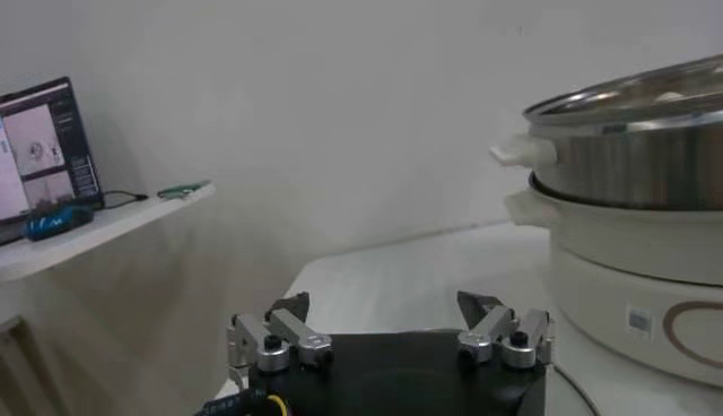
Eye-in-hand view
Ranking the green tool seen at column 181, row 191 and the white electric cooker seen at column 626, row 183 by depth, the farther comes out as the green tool.
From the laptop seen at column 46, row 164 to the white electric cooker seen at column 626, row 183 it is 96.0 cm.
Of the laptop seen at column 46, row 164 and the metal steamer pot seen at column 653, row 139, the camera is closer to the metal steamer pot.
